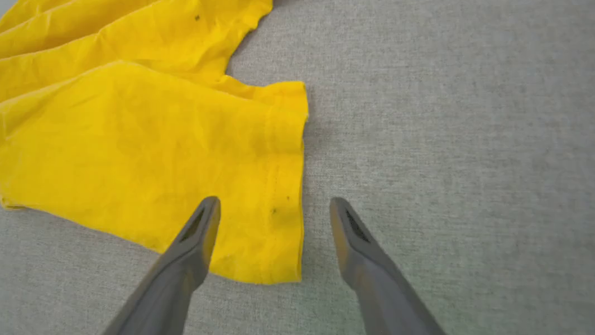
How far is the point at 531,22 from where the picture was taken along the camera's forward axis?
6.11 inches

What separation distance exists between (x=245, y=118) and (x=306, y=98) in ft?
0.117

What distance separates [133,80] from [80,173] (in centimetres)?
5.9

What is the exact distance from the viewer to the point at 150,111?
138 millimetres

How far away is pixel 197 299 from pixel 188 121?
8.9 centimetres

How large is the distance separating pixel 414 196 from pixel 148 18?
19.8cm

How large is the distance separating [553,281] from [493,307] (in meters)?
0.026

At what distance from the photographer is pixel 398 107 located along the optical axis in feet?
0.480

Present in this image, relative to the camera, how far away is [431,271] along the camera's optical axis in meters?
0.120

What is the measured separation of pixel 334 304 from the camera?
0.399 feet

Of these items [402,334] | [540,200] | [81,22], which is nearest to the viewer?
[402,334]

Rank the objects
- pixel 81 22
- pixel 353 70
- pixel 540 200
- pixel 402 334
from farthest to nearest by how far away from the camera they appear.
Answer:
pixel 81 22 > pixel 353 70 > pixel 540 200 > pixel 402 334

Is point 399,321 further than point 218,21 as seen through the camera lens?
No

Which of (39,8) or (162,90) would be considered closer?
(162,90)

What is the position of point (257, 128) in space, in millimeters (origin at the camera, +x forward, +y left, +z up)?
(135, 20, 19)

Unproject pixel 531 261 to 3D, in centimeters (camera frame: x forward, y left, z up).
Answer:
(11.5, -9.5, -3.8)

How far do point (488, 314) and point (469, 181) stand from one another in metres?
0.055

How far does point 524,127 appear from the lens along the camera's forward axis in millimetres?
133

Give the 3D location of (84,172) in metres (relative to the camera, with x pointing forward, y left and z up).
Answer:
(0.140, 0.117, -0.003)

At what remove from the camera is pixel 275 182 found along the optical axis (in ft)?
0.453

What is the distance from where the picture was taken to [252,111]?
135 mm

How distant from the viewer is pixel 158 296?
0.064m

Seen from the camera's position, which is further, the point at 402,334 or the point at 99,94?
the point at 99,94
